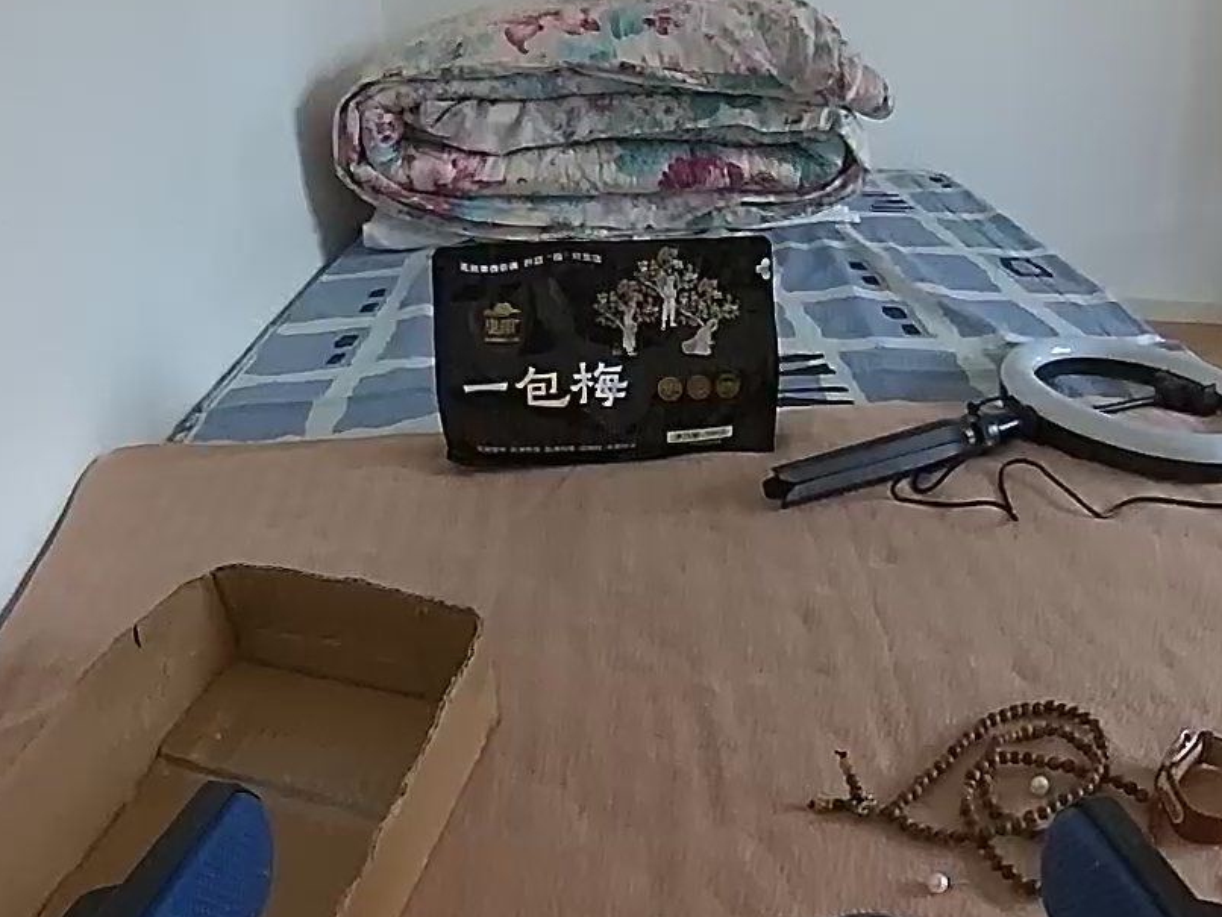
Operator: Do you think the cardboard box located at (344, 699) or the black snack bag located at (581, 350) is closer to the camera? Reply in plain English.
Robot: Comparing the cardboard box located at (344, 699) and the black snack bag located at (581, 350), the smaller distance from the camera belongs to the cardboard box.
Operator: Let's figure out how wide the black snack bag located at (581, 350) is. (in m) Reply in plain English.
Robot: The physical width of the black snack bag located at (581, 350) comes out to 0.150m.
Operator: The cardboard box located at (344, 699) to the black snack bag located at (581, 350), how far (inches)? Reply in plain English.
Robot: In the real scene, the cardboard box located at (344, 699) and the black snack bag located at (581, 350) are separated by 11.6in, point to point.
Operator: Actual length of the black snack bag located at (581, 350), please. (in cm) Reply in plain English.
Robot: The longest visible dimension of the black snack bag located at (581, 350) is 23.3cm.
